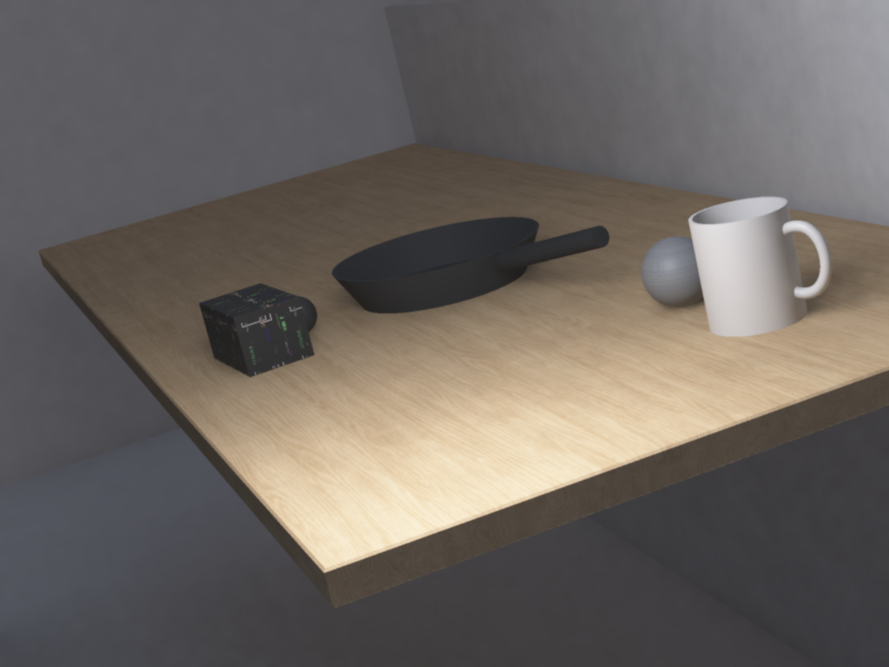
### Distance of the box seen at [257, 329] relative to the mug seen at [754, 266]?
0.53 meters

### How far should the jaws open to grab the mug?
0.11 meters

